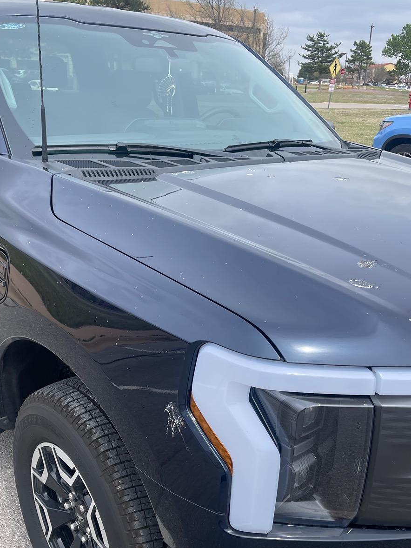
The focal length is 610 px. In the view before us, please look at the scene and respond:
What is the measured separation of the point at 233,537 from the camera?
1.27 metres

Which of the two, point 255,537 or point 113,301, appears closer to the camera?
point 255,537

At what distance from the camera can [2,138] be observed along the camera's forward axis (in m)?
2.27

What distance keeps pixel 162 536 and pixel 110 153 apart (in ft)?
4.90

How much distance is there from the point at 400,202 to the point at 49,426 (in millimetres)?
1334

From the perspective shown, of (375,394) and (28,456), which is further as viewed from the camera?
(28,456)

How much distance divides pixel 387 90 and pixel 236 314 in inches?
3026

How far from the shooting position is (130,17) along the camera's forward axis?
316 cm

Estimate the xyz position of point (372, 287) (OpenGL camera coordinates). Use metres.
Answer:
(0.38, -0.03, -1.41)

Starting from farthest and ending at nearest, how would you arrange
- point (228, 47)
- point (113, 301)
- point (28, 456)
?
point (228, 47) > point (28, 456) > point (113, 301)

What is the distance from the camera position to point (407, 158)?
3.08 m

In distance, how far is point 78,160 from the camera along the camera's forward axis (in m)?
2.24

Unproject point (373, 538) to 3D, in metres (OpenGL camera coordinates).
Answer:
(0.36, -0.56, -1.28)

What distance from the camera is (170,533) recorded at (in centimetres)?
139

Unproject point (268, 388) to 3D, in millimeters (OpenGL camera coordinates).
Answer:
(128, -232, -1235)

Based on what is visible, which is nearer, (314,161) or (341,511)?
(341,511)

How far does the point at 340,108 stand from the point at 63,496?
30865 mm

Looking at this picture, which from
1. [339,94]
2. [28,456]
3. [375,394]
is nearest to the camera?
[375,394]

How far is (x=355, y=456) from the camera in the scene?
49.5 inches

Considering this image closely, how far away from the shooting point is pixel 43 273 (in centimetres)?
178

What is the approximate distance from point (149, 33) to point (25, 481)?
217cm

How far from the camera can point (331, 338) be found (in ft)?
4.16

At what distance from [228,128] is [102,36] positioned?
0.70m
